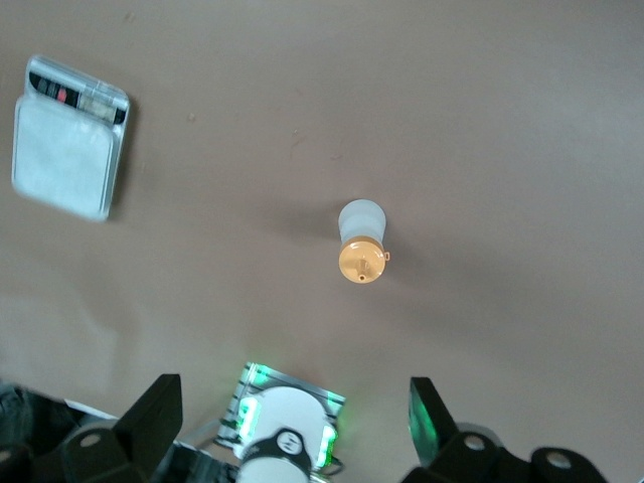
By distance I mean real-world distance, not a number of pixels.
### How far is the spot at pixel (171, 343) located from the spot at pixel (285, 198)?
approximately 358 mm

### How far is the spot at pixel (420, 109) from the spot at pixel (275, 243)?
approximately 292 mm

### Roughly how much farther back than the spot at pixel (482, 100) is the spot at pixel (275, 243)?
approximately 104 mm

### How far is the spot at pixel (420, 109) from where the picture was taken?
approximately 528 mm

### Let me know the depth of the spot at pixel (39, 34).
approximately 537 mm

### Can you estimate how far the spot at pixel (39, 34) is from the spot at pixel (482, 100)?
approximately 615 mm

